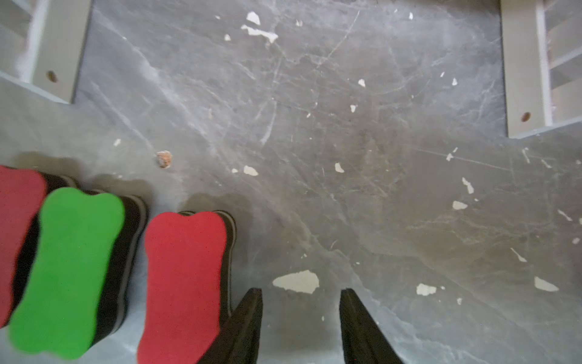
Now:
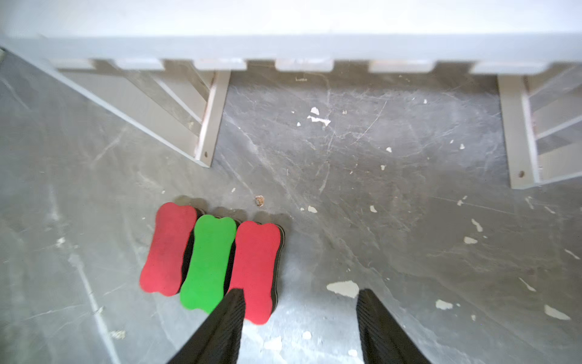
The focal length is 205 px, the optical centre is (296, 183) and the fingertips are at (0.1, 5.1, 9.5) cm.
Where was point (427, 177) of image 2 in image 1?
[411, 123]
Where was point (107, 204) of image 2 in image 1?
out of view
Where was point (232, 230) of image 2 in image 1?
[118, 217]
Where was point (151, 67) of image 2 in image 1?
out of view
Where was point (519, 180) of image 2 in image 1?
[521, 126]
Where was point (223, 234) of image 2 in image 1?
[97, 223]
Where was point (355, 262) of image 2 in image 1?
[314, 244]
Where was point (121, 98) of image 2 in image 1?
out of view
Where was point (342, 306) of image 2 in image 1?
[295, 306]
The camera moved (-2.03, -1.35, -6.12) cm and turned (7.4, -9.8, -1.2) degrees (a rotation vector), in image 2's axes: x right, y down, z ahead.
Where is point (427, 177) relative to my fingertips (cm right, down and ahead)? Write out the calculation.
Same point in image 1: (411, 123)
Lens distortion: small
Corrected for the turn = (411, 123) rotated by (-7.4, 9.8, 1.2) degrees = (459, 148)
Shift in x = 459 - 427 = 32 px
Pixels from centre = 459 - 296 = 163 px
Depth = (focal length · move right - pixels from centre · move ahead) / shift = (205 · (-2.03) - 163 · (-6.12)) / 32 = (-416.15 - (-997.56)) / 32 = 581.41 / 32 = 18.2 cm
Right of the camera = (x - centre x) · depth / focal length = (427 - 296) · 18.2 / 205 = 11.6 cm
Down from the camera = (y - centre y) · depth / focal length = (177 - 183) · 18.2 / 205 = -0.5 cm
Offset = (right, down, depth) - fingertips = (11.6, -0.5, 18.2) - (0.1, 5.1, 9.5) = (11.5, -5.6, 8.7) cm
Between the fingers? no
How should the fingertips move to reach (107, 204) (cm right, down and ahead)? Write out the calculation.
Same point in image 1: out of view, so can't triangulate
Depth ≈ 20.6 cm
Right of the camera ≈ -19.1 cm
Down from the camera ≈ 2.0 cm
Offset = (right, down, depth) - fingertips = (-19.1, 2.0, 20.6) - (0.1, 5.1, 9.5) = (-19.2, -3.1, 11.1) cm
Between the fingers? no
